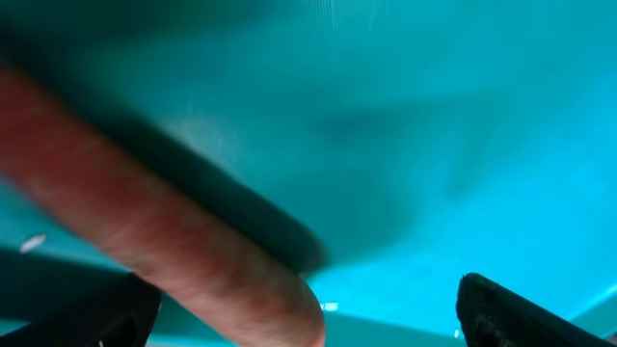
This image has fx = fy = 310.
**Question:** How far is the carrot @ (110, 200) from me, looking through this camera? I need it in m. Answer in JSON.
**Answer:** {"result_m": 0.069}

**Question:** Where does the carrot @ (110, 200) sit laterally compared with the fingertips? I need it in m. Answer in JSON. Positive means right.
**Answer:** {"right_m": -0.043}

